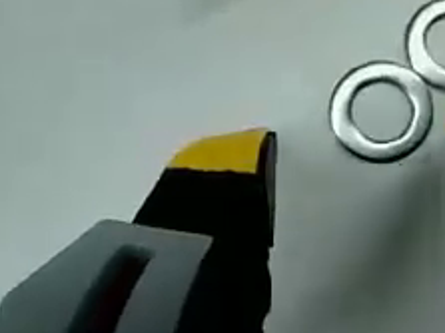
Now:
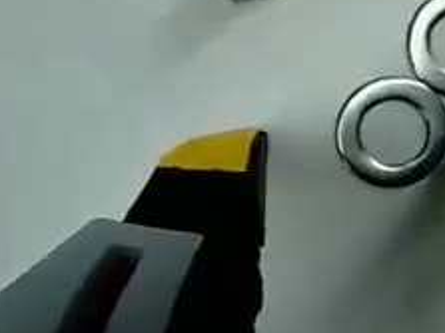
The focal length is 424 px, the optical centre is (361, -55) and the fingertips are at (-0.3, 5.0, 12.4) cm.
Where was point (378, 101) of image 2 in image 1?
[370, 82]
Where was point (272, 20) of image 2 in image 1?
out of view
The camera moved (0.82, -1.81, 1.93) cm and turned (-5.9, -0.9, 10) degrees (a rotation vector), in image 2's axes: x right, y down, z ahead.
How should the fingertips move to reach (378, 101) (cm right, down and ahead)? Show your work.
Match in image 1: (370, 82)
Lens distortion: small
Without the rotation = (370, 82) rotated by (5.9, 0.9, -10) degrees = (396, 31)
Shift in y = 31 − 101 = -70 px
Pixels from centre = 31 − (-55) = 86 px
Depth = (focal length × move down − pixels from centre × move ahead) ÷ shift = (424 × (-1.81) − 86 × 1.93) ÷ (-70) = (-767.44 − 165.98) ÷ (-70) = -933.42 ÷ (-70) = 13.3 cm
Right of the camera ≈ 0.5 cm
Down from the camera ≈ 5.1 cm
From the fingertips = (right, down, depth) − fingertips = (0.5, 5.1, 13.3) − (-0.3, 5.0, 12.4) = (0.8, 0.1, 0.9) cm
Is that point where the fingertips would close? maybe
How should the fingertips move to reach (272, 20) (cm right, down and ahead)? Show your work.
Match in image 1: out of view, so can't triangulate
Estimated depth ≈ 14.1 cm
Right of the camera ≈ -3.1 cm
Down from the camera ≈ 2.6 cm
From the fingertips = (right, down, depth) − fingertips = (-3.1, 2.6, 14.1) − (-0.3, 5.0, 12.4) = (-2.8, -2.4, 1.7) cm
Is that point where the fingertips would close? no
